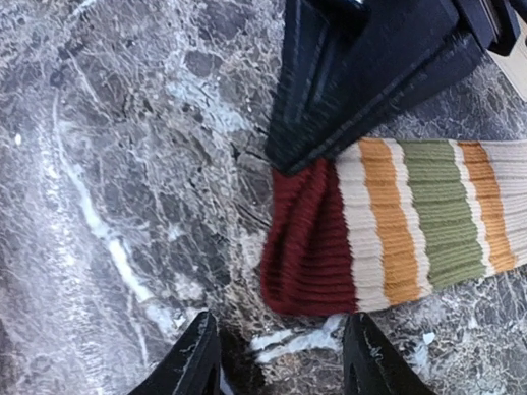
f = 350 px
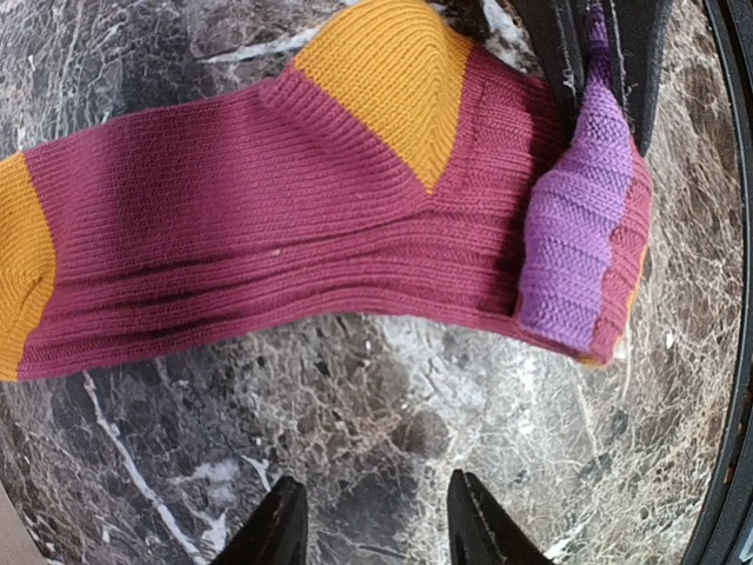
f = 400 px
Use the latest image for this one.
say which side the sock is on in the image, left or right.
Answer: right
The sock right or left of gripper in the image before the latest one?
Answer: right
